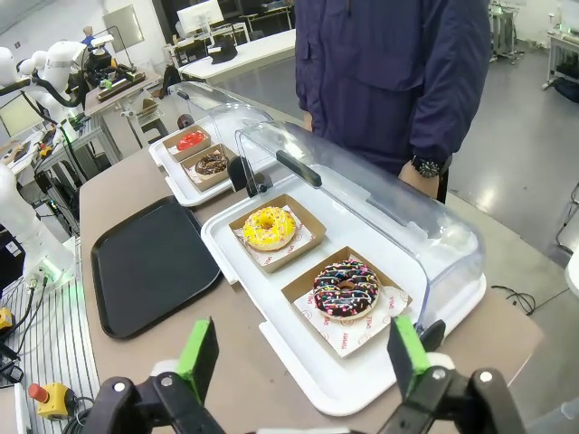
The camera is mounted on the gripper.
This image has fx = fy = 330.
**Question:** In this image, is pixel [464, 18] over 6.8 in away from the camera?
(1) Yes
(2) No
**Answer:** (1)

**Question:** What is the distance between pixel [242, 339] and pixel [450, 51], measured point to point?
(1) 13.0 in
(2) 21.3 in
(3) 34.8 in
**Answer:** (2)

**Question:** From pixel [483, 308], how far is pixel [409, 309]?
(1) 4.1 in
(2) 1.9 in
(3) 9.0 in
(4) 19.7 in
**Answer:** (1)

